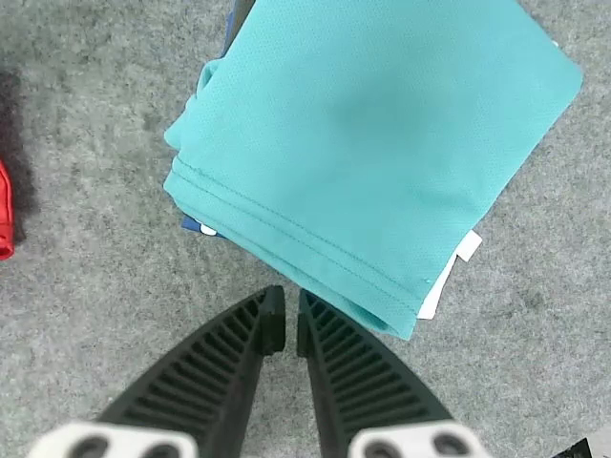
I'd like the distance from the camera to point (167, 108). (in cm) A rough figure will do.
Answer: 26
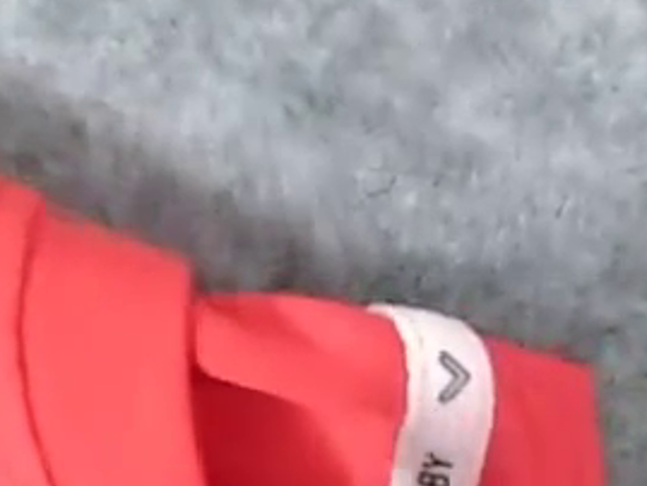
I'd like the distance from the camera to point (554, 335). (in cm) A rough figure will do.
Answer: 13
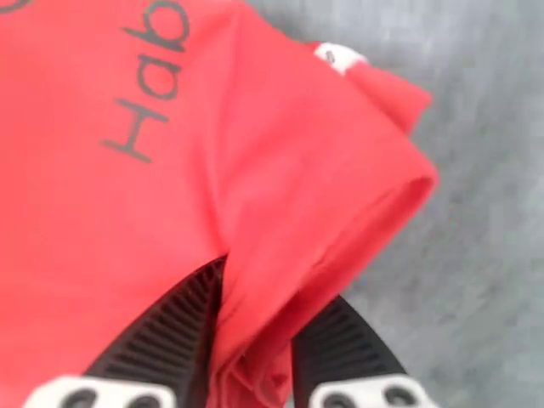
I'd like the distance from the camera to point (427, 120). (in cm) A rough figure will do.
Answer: 14
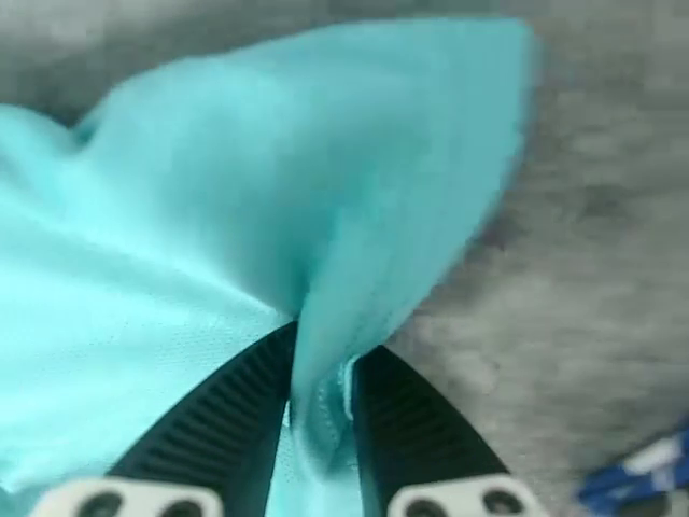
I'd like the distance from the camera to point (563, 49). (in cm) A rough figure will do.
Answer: 8
